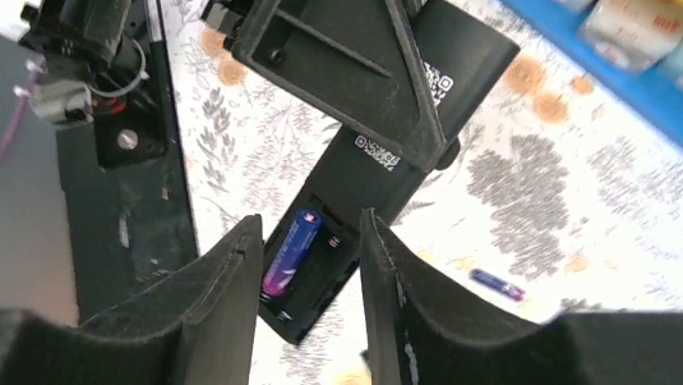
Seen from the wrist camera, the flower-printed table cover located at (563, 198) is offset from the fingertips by 22.0 cm to the right.
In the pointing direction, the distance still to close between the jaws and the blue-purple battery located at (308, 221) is 3.0 cm.
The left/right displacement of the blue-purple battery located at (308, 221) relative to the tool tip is 0.2 cm to the left.
